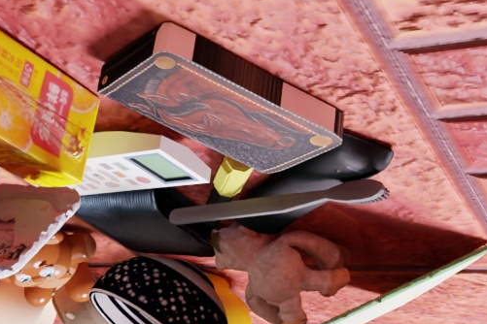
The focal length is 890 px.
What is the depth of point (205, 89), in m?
0.48
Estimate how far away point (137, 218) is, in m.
0.68
